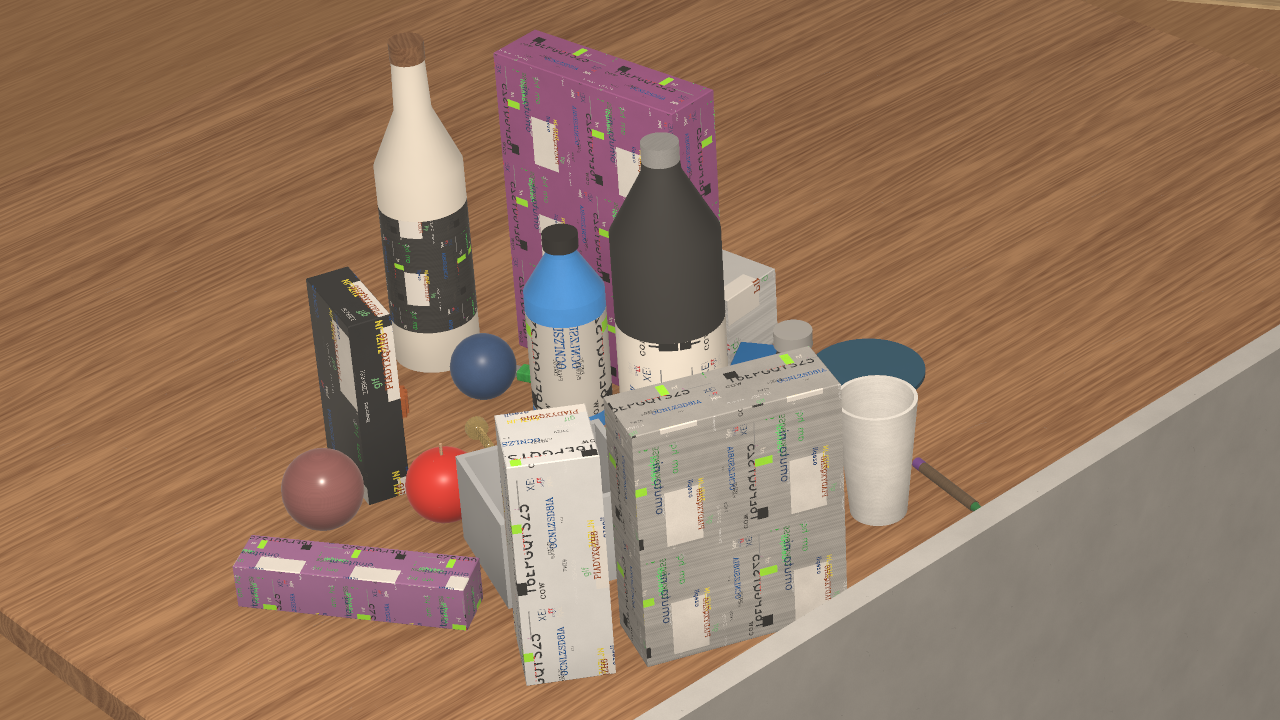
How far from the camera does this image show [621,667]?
98.89 inches

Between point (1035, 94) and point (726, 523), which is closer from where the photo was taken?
point (726, 523)

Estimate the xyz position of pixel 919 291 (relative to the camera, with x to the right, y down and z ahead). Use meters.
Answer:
(0.248, -0.061, 2.952)

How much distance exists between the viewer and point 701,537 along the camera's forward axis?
246.7 centimetres

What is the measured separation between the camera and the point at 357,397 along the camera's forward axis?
8.725 feet

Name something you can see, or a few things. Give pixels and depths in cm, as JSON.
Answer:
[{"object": "cup", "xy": [878, 446], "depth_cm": 260.1}, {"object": "box", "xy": [359, 380], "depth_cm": 265.3}]

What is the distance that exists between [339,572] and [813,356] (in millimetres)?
408

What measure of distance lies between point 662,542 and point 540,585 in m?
0.095

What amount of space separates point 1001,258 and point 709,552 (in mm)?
629

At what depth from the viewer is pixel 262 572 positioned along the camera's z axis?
258.1 centimetres

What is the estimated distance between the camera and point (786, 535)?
8.185 ft

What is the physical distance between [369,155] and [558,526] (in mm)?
883

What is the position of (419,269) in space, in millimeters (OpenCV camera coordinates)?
(-187, -77, 2828)

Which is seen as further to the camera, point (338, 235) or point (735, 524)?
point (338, 235)

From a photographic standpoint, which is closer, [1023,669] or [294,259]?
[1023,669]

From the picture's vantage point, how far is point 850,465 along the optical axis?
262.6 cm

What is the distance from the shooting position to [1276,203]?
9.999 ft

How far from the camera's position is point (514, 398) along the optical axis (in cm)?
284.0
